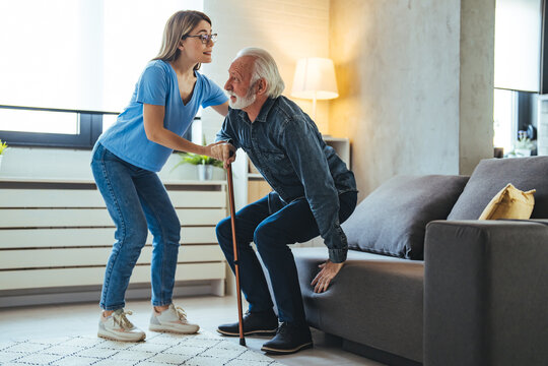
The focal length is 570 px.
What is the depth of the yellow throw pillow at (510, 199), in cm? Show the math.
Edges: (484, 208), (533, 208)
Real size ≈ 18.2 cm
Size in the image = 533 - 484 = 49 px
Distance = focal length * real size / size in the image = 570 * 18.2 / 49 = 211.7 cm
